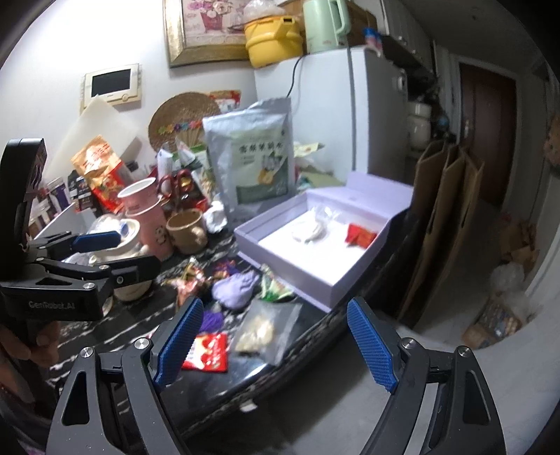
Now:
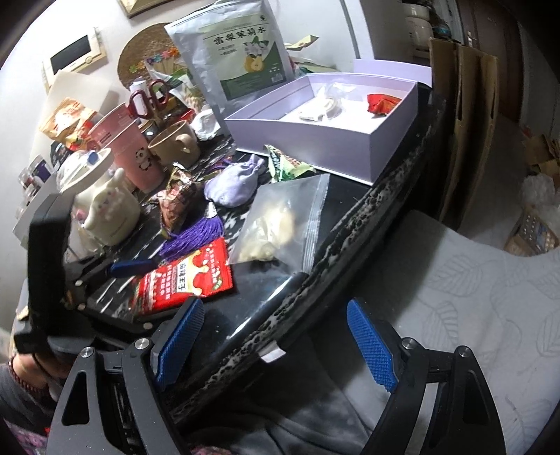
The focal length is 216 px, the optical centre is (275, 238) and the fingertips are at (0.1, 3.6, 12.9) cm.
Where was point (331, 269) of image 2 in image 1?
[291, 363]
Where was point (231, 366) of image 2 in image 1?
[222, 410]
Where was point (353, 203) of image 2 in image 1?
[313, 324]
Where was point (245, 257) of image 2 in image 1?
[239, 349]
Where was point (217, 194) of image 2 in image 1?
[223, 298]
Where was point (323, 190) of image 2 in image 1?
[295, 316]
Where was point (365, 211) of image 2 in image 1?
[320, 330]
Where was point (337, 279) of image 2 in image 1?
[295, 368]
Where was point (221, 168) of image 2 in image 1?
[226, 272]
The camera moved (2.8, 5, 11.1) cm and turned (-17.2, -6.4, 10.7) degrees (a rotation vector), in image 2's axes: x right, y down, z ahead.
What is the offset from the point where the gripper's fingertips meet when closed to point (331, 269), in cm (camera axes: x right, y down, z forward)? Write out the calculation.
In image 1: (291, 363)
Lens distortion: too large to triangulate
Depth: about 17.3 cm
Right of the camera = (x - centre x) * depth / focal length = (331 - 275) * 17.3 / 216 = 4.5 cm
Down from the camera = (y - centre y) * depth / focal length = (269 - 238) * 17.3 / 216 = 2.5 cm
Offset = (right, down, depth) - fingertips = (4.5, 2.5, 17.3) - (0.1, 3.6, 12.9) = (4.4, -1.1, 4.4) cm
Between the fingers? no
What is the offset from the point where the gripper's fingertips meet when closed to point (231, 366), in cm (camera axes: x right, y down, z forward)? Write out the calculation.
In image 1: (222, 410)
Lens distortion: noticeable, but triangulation still works here
Corrected for the turn = (222, 410) rotated by (17.2, 6.4, -10.7) degrees = (275, 325)
Disparity in x = 275 - 231 = 44 px
Pixels from centre = 275 - 275 = 0 px
Depth = (focal length * move right - pixels from centre * move ahead) / disparity = (216 * 2.8 - 0 * 11.1) / 44 = (604.8 - 0) / 44 = 604.8 / 44 = 13.7 cm
Right of the camera: about -3.3 cm
Down from the camera: about 9.3 cm
Offset = (right, down, depth) - fingertips = (-3.3, 9.3, 13.7) - (0.1, 3.6, 12.9) = (-3.4, 5.7, 0.8) cm
Between the fingers? no
